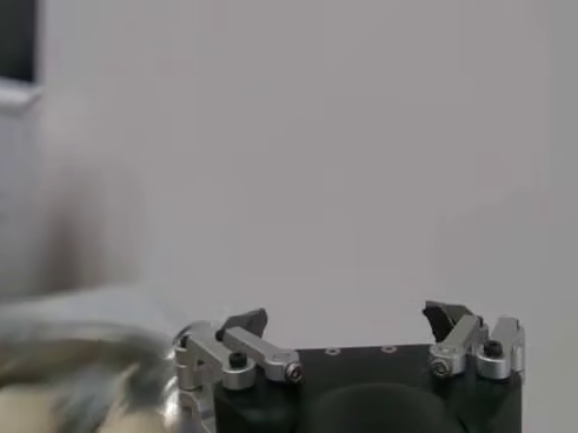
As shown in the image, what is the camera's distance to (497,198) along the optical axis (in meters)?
0.369

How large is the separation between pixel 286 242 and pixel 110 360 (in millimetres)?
269

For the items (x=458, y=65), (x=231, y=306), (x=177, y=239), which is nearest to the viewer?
(x=458, y=65)

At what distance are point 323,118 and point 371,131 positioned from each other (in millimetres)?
82

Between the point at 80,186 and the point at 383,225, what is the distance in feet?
2.999

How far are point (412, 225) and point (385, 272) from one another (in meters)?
0.069

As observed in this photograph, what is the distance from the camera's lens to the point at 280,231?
1.937 feet

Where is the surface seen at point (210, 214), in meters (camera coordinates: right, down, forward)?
(-0.140, -0.003, 0.717)

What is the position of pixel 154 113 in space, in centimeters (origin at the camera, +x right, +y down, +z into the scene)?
(-27.8, -21.5, 84.3)

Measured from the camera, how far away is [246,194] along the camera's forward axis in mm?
646

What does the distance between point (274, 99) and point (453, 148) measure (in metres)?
0.299

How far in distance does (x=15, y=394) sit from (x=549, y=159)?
0.535 m

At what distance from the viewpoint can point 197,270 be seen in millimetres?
748

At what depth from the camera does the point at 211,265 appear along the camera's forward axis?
0.716 metres

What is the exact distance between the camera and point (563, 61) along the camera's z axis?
32.2 cm

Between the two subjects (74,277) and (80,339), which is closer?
(80,339)

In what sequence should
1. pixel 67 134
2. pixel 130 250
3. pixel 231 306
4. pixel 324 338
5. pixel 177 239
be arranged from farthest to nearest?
pixel 67 134, pixel 130 250, pixel 177 239, pixel 231 306, pixel 324 338

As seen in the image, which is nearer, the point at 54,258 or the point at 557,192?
the point at 557,192

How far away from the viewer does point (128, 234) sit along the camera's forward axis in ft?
3.029

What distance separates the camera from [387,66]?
0.452 m

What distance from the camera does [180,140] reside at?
781 millimetres

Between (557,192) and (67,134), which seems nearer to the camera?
(557,192)

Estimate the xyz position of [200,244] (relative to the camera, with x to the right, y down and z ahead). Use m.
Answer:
(-0.161, 0.052, 0.739)
